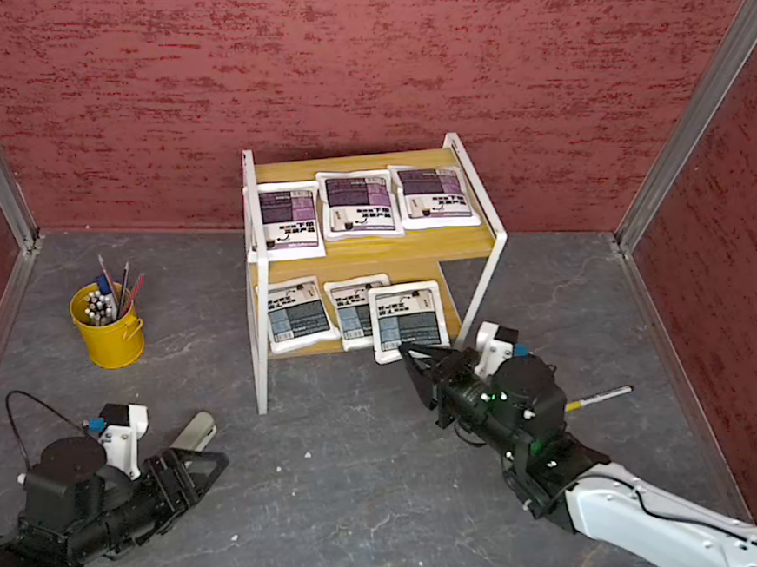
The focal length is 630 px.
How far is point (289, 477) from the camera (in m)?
0.920
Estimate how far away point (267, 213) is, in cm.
77.2
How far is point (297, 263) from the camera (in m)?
0.735
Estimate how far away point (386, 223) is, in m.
0.771
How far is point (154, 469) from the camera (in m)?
0.645
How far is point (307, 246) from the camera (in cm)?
74.6
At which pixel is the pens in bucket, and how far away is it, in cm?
(108, 301), 100.0 cm
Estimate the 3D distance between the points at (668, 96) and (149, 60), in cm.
84.7
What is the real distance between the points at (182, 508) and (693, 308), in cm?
92.2
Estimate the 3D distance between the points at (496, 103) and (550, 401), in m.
0.603
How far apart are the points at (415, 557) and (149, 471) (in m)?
0.411
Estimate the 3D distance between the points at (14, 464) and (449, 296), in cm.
69.0
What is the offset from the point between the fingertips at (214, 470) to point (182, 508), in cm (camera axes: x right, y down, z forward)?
-1.8, 1.0, -10.1
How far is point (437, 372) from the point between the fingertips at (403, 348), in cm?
10.6
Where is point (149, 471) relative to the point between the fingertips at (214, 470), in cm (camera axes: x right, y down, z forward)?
-5.5, -2.4, -9.0
